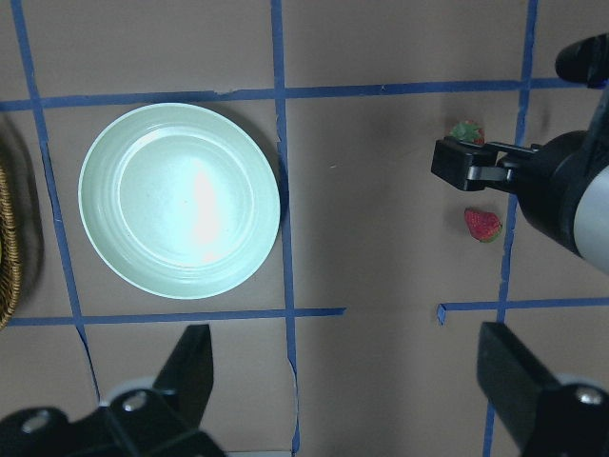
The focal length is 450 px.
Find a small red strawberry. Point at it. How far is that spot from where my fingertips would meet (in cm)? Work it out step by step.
Where the fingertips would meet: at (344, 335), depth ≈ 15.9 cm
Small red strawberry: at (485, 226), depth ≈ 45.1 cm
Ahead = object depth − fingertip depth = 45.1 − 15.9 = 29.2 cm
Right of the fingertips ≈ 16.4 cm
Down from the fingertips ≈ -3.9 cm
Distance = √(ahead² + right² + down²) = √(29.2² + 16.4² + (-3.9)²) = 33.7 cm
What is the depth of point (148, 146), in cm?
44.0
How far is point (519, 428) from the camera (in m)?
0.116
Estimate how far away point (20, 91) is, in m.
0.431
